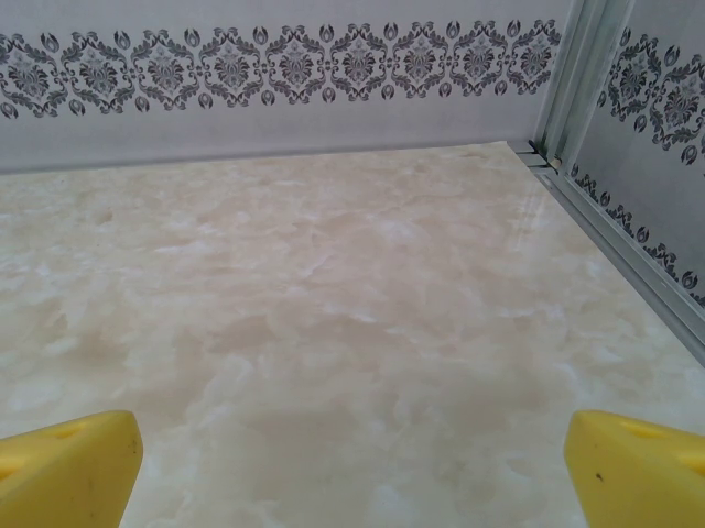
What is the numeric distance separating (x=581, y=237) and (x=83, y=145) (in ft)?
1.497

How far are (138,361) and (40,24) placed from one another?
311 millimetres

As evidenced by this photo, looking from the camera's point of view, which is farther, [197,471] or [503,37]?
[503,37]

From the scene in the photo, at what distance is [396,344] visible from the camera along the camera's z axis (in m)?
0.251

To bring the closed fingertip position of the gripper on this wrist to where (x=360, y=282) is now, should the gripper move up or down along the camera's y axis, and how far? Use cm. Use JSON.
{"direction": "up", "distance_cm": 2.6}

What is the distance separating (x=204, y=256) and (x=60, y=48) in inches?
9.46

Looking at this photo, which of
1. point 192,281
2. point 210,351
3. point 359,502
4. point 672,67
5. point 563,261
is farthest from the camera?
point 672,67

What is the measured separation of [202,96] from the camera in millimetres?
407

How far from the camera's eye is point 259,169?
392 mm

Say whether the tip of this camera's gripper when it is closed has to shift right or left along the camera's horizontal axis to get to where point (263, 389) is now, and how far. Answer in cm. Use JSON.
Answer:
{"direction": "left", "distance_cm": 4.7}

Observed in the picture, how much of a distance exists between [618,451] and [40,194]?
422 mm

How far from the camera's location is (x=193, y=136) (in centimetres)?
42.9

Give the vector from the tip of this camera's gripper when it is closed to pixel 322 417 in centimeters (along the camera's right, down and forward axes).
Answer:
(-1.6, 3.9, 12.2)

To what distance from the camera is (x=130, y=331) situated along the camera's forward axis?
252 millimetres

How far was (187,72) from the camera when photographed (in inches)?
15.41

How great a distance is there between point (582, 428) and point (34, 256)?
0.341 metres

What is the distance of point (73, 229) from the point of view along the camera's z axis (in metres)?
0.320

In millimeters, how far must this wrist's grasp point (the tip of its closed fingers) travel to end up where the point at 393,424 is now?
130

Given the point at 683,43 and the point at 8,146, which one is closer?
the point at 683,43

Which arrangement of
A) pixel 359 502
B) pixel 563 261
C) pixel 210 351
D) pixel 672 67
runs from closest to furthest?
pixel 359 502
pixel 210 351
pixel 563 261
pixel 672 67

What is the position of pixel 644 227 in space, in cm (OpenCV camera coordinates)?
(25.7, -3.7, 37.8)

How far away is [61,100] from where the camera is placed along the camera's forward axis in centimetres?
39.0

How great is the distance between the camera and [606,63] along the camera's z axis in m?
0.401

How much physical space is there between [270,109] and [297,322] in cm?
25.4

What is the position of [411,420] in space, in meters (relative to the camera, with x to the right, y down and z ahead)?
(0.029, 0.076, 0.216)

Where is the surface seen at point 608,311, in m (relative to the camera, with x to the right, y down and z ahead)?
(0.165, 0.028, 0.277)
